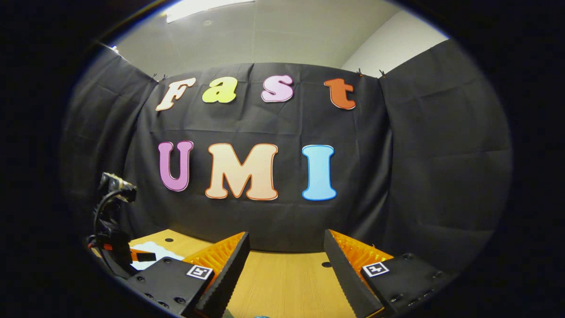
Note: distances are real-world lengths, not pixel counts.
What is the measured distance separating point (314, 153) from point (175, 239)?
100.9cm

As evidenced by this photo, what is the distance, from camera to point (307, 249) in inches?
27.03

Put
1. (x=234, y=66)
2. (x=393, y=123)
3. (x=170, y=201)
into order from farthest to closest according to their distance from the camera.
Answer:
(x=234, y=66) → (x=393, y=123) → (x=170, y=201)

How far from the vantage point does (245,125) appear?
2.658 ft

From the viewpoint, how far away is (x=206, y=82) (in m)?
0.878

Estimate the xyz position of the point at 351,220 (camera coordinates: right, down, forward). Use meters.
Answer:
(0.386, 0.387, 0.727)

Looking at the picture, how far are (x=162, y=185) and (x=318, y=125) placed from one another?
1025 mm

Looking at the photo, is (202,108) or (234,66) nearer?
(202,108)

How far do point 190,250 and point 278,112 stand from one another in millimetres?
1011

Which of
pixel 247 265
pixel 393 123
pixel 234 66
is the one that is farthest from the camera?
pixel 234 66

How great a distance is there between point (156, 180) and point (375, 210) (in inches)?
54.33

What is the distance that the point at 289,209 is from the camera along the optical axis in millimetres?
714

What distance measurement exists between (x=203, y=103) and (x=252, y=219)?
0.848m

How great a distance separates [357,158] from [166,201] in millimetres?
1168

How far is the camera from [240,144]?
78.0cm

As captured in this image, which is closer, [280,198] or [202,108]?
[280,198]

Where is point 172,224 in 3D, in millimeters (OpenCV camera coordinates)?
(-703, 455, 694)

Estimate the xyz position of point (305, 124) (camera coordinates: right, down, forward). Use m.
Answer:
(0.129, -0.223, 0.827)

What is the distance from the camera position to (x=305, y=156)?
0.780 metres

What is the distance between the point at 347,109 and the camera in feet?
2.774

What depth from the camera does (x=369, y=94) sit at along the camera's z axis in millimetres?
863

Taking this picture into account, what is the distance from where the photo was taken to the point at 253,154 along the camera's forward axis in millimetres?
771
